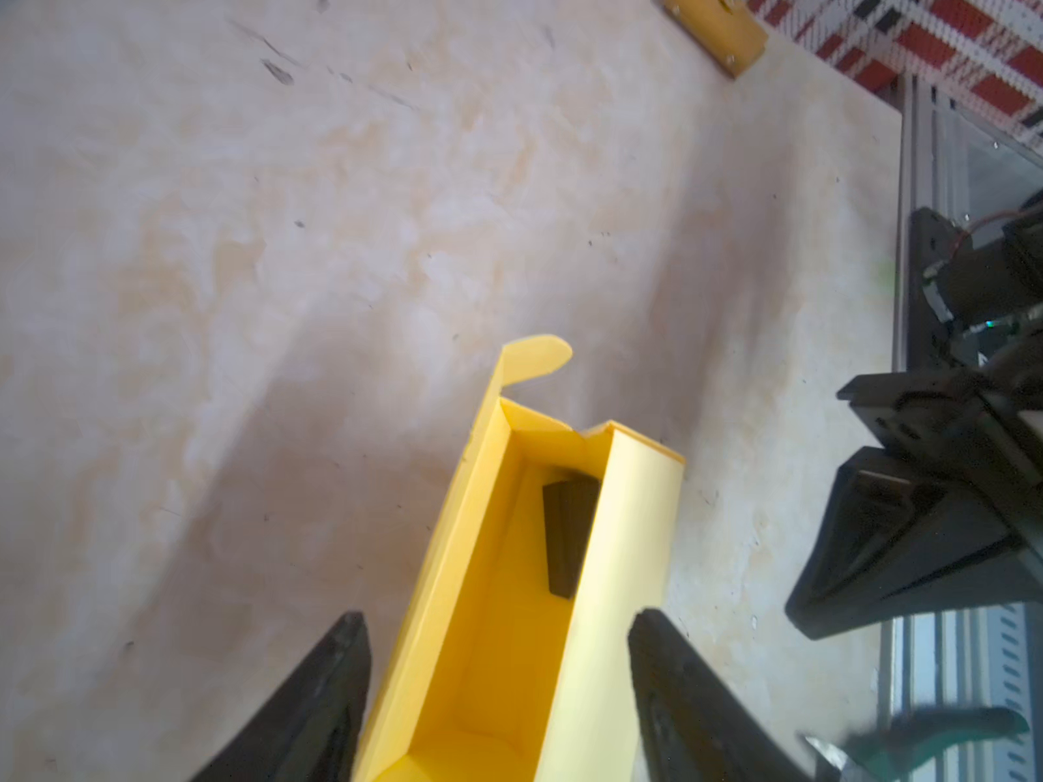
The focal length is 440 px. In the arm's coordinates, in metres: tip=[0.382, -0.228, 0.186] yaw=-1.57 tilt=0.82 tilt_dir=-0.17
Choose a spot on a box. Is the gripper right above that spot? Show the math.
Box: pixel (534, 595)
Spot straight below the gripper: (442, 587)
Offset right in the picture ≈ 0.056 m
Offset up in the picture ≈ -0.005 m
Picture right, in the arm's axes = (cos(yaw), sin(yaw)) = (cos(-1.57), sin(-1.57)) = (0.001, -1.000)
Picture up, in the arm's axes = (-sin(yaw), cos(yaw)) = (1.000, 0.001)
Move = offset right * picture right + offset up * picture up = 0.056 * (0.001, -1.000) + (-0.005) * (1.000, 0.001) = (-0.005, -0.056) m
Target = tip + move = (0.382, -0.228) + (-0.005, -0.056) = (0.377, -0.284) m
Length of the move = sqrt((-0.005)^2 + (-0.056)^2) = 0.056 m
Lined up (within 0.02 m)? 0.056 >= 0.02, so no
